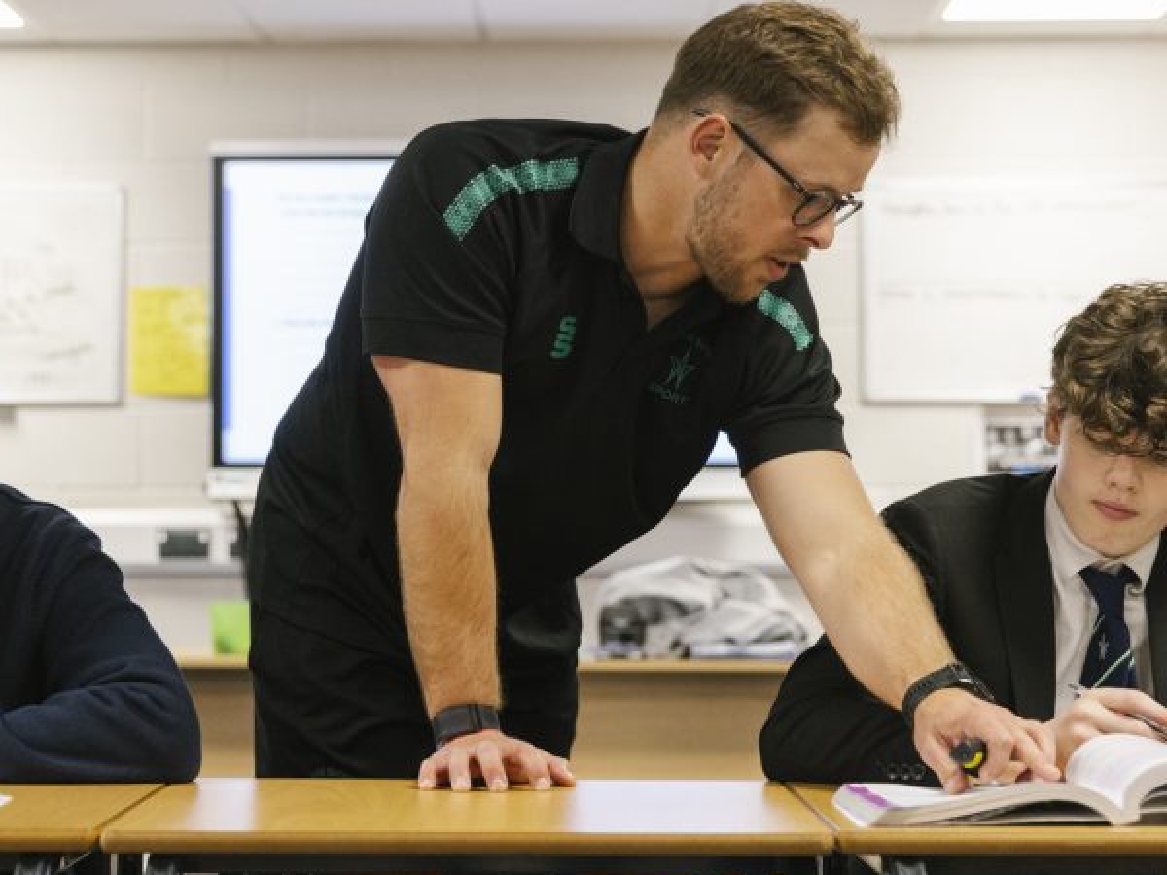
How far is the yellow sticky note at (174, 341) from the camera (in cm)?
503.1
